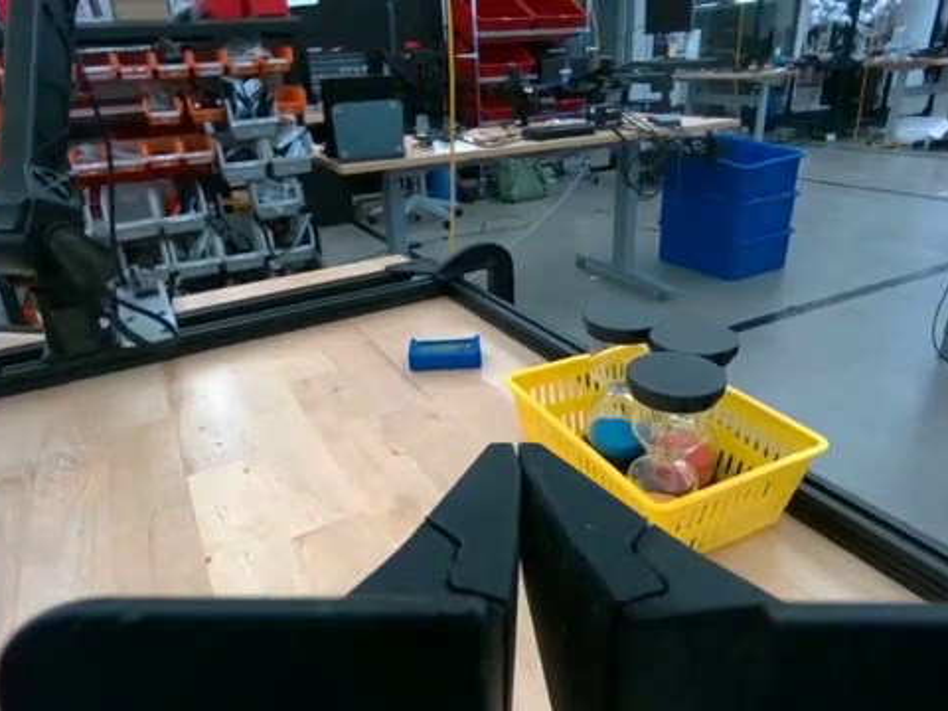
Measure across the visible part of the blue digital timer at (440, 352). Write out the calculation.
Actual size ≈ 6.1 cm
Endpoints: (409, 354), (480, 351)
Apparent size = sqrt((480 - 409)^2 + (354 - 351)^2) = 71 px
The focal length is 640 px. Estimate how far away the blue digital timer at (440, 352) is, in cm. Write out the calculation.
Distance from the camera = focal length * actual size / apparent size = 640 * 6.1 / 71 = 55.0 cm
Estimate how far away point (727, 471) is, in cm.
38.2
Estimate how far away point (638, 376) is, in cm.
30.5
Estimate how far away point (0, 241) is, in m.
0.507
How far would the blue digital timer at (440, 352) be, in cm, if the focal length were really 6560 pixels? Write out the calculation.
Distance from the camera = focal length * actual size / apparent size = 6560 * 6.1 / 71 = 563.6 cm
